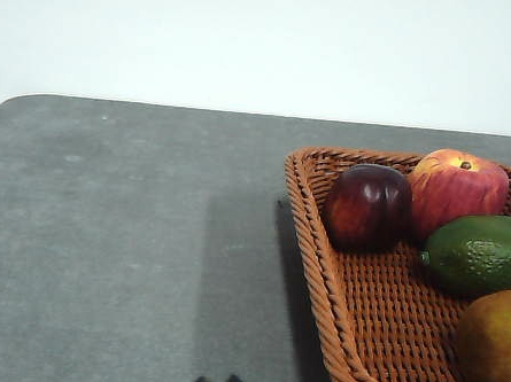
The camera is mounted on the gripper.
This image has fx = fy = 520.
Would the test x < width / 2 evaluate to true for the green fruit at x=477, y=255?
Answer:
no
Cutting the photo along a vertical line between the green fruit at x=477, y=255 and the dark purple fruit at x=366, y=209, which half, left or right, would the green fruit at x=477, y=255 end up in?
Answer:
right
